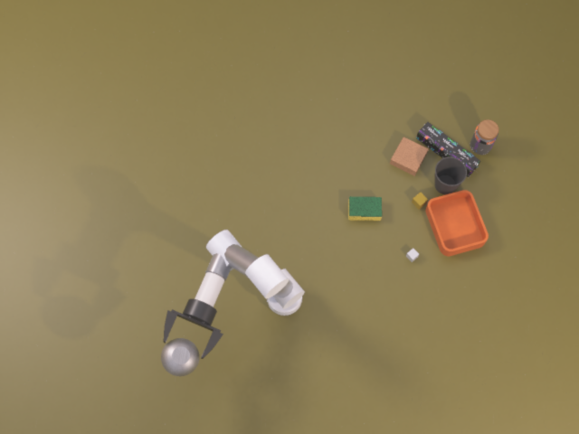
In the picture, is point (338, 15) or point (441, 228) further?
point (338, 15)

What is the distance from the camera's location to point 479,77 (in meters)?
2.68

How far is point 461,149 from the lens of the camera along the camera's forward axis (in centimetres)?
254.9

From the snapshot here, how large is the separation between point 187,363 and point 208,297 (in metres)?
0.16

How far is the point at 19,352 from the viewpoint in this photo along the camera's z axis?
7.783 ft

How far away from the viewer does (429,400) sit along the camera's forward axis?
2.34 m

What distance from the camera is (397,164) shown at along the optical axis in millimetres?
2551

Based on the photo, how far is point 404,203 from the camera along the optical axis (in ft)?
8.31

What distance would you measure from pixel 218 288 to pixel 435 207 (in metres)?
0.69

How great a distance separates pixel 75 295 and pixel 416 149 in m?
1.01

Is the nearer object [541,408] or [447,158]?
[541,408]

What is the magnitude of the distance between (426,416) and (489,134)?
775 mm

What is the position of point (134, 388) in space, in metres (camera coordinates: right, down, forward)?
(-0.396, 0.438, 2.341)

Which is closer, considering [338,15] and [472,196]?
[472,196]

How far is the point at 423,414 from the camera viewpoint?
2324 millimetres

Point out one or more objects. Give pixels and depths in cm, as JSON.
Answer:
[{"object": "tray", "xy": [456, 222], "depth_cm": 251.0}, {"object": "sponge", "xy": [365, 208], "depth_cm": 249.1}]

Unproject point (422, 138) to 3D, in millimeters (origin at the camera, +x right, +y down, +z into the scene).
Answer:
(375, -220, 2576)

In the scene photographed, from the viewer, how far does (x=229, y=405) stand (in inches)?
91.64
